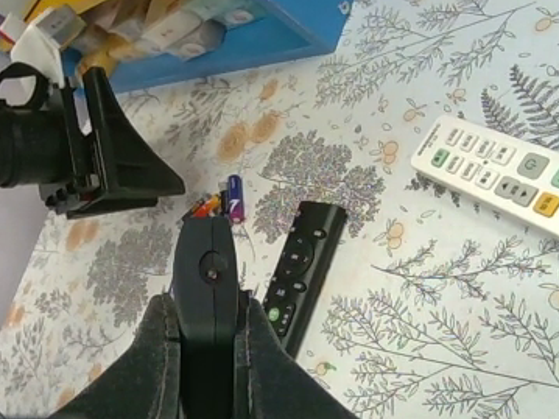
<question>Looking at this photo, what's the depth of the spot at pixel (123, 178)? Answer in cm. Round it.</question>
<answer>46 cm</answer>
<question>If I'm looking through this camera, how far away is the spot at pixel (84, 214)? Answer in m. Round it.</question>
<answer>0.49 m</answer>
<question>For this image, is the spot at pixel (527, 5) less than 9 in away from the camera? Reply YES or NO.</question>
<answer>NO</answer>
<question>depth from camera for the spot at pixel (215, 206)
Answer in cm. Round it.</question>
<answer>51 cm</answer>
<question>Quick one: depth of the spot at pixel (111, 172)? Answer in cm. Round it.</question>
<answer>44 cm</answer>
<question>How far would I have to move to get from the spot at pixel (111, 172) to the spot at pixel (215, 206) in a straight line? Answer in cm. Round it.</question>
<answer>10 cm</answer>
